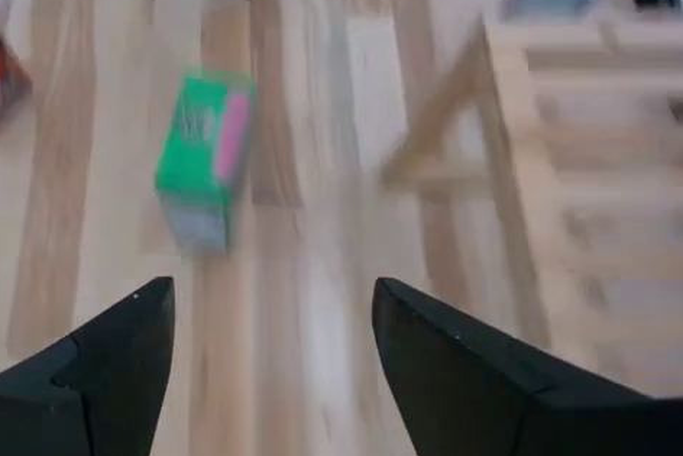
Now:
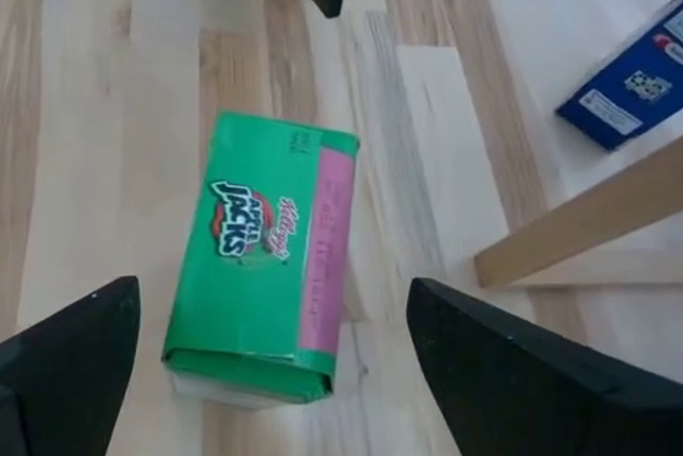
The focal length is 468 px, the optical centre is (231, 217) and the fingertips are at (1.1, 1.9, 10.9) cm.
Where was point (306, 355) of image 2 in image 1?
[216, 179]
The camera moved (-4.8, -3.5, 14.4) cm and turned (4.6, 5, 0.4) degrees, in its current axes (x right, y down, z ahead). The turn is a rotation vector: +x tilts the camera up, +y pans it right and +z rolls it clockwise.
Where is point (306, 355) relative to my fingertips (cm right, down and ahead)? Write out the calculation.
Match in image 1: (216, 179)
Lens distortion: small
Corrected for the turn = (216, 179) rotated by (-4.6, -5, -0.4) degrees = (175, 217)
Shift in y = 217 - 355 = -138 px
Pixels from centre = 217 - 217 = 0 px
Depth = (focal length * move down - pixels from centre * move ahead) / shift = (468 * (-3.5) - 0 * 14.4) / (-138) = (-1638 - 0) / (-138) = -1638 / (-138) = 11.9 cm
Right of the camera = (x - centre x) * depth / focal length = (306 - 231) * 11.9 / 468 = 1.9 cm
Down from the camera = (y - centre y) * depth / focal length = (355 - 217) * 11.9 / 468 = 3.5 cm
From the fingertips = (right, down, depth) - fingertips = (1.9, 3.5, 11.9) - (1.1, 1.9, 10.9) = (0.8, 1.6, 1.0) cm
Would closing now pinch that exact spot? no
